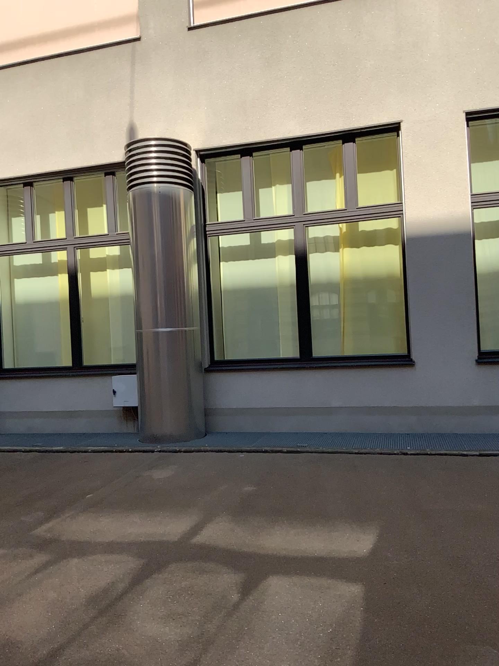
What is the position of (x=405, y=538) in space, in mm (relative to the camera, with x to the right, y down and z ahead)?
(970, 1298, 3467)

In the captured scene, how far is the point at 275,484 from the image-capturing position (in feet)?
15.5

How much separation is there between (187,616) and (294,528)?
121 cm

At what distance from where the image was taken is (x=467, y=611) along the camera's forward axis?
2619 millimetres

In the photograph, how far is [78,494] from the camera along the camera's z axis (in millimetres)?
4711

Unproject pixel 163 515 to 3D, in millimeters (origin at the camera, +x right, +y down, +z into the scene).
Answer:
(-641, 1359, 4090)

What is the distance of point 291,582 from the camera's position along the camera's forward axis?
2969 mm

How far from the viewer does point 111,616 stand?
2.71 meters

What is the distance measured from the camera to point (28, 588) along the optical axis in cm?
307

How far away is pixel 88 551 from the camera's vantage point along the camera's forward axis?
3521 millimetres

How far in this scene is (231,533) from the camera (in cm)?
368

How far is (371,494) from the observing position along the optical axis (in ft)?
14.2

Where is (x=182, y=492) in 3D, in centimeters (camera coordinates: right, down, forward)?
(-57, 134, 462)

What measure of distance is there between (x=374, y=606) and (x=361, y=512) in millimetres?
1267
